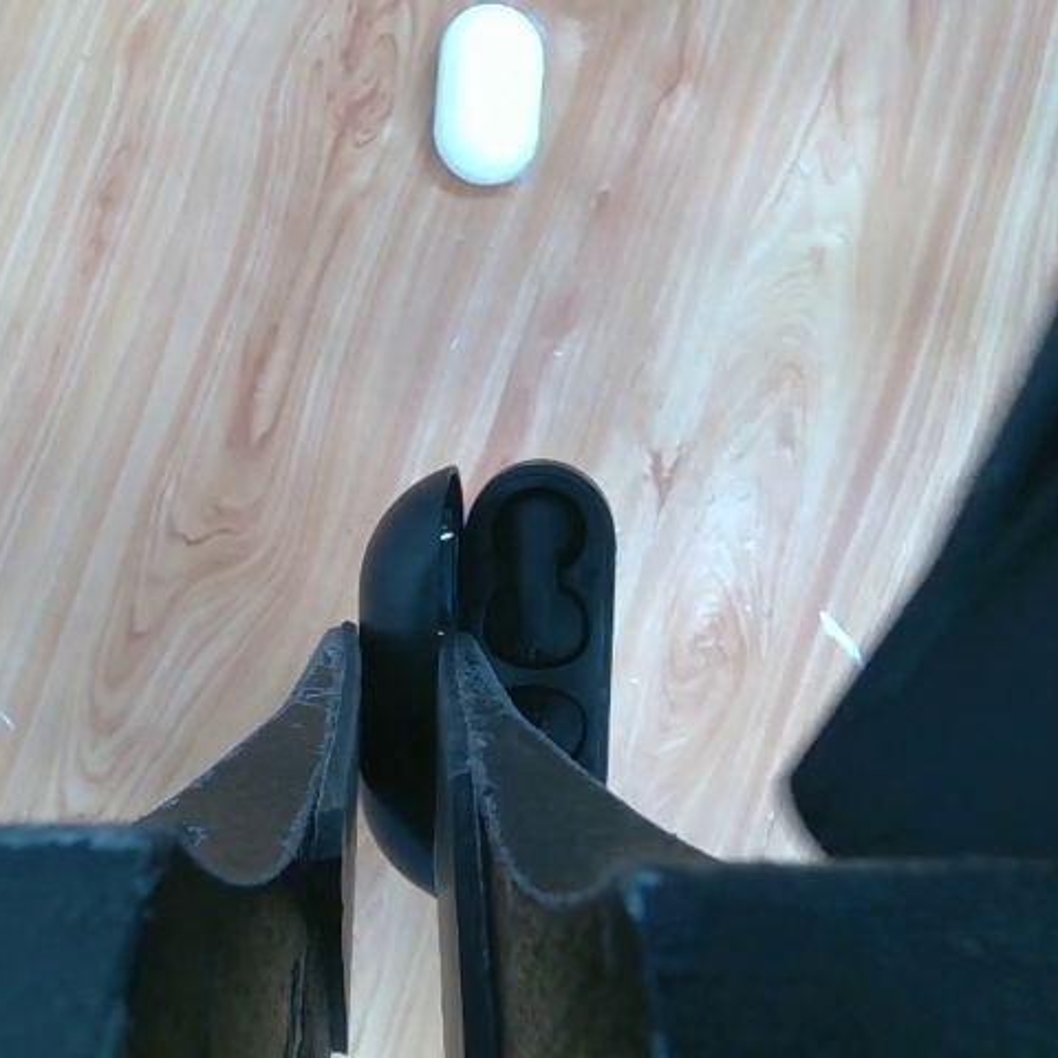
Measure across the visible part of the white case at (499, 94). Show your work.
True span ≈ 4.1 cm
Endpoints: (435, 92), (543, 97)
Span in the image = √((543 - 435)² + (97 - 92)²) = 108 px
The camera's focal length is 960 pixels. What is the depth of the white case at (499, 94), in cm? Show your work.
Depth = focal length · true span / span in the image = 960 · 4.1 / 108 = 36.4 cm
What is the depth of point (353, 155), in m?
0.373
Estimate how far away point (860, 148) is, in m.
0.385
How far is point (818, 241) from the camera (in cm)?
38.3
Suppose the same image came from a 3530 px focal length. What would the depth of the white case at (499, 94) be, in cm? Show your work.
Depth = focal length · true span / span in the image = 3530 · 4.1 / 108 = 134.0 cm
